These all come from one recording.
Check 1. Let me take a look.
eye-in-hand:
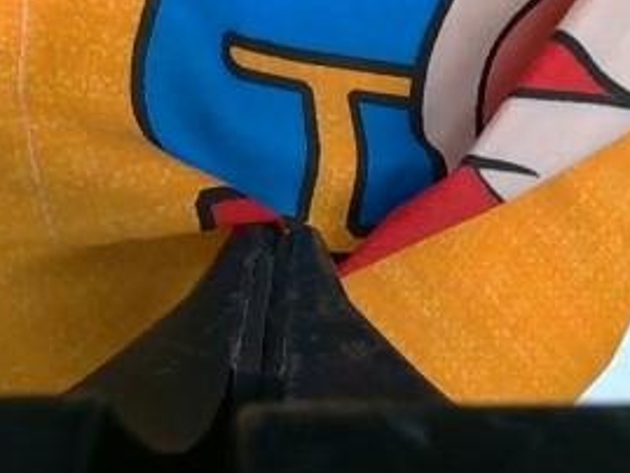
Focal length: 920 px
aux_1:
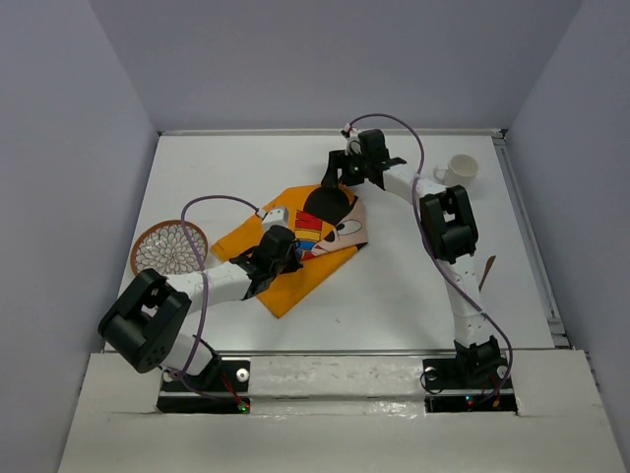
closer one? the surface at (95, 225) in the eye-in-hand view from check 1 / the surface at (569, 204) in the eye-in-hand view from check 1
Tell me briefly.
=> The surface at (95, 225) in the eye-in-hand view from check 1.
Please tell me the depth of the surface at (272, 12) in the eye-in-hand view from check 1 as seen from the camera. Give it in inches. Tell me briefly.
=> About 6.8in.
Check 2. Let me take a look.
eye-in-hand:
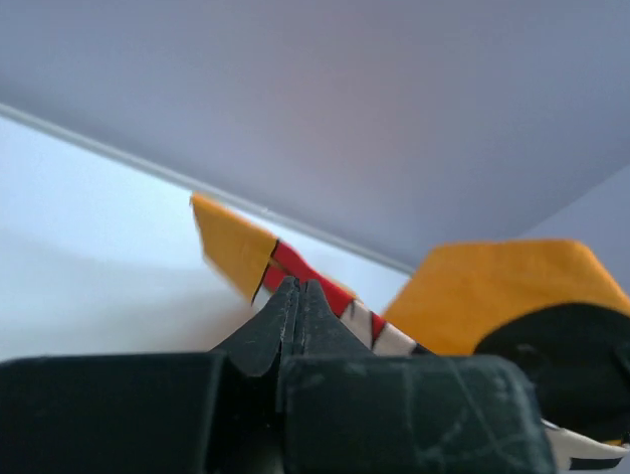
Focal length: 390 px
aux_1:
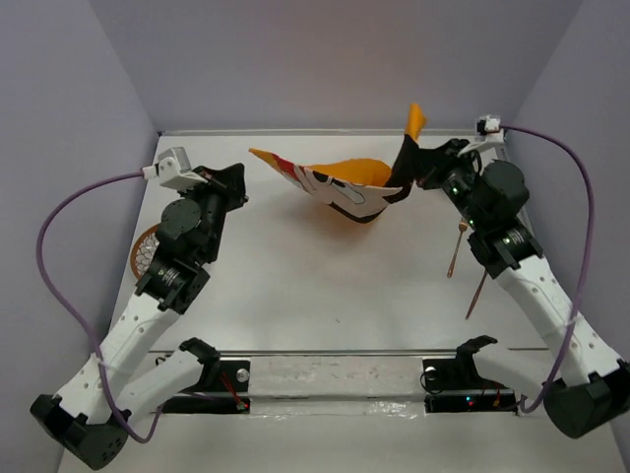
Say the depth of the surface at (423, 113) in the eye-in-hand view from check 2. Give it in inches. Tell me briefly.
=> That's 25.4in.
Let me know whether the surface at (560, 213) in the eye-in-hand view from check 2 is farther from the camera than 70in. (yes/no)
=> No.
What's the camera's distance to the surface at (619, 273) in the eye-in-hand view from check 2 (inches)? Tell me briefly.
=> Estimated at 29.0in.
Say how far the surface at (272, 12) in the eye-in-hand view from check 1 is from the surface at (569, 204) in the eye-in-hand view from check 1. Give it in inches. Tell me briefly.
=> Estimated: 2.9in.
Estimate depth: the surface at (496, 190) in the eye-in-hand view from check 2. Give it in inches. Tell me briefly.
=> 31.4in, roughly.
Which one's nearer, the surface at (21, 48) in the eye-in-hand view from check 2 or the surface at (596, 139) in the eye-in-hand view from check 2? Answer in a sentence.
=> Pretty sure it's the surface at (21, 48) in the eye-in-hand view from check 2.
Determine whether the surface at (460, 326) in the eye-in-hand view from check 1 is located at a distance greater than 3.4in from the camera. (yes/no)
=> Yes.
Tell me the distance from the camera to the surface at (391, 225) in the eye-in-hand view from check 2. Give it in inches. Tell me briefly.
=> 33.3in.
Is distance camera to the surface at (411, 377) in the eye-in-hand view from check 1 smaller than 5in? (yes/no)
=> Yes.
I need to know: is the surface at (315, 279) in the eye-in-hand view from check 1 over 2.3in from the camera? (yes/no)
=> Yes.
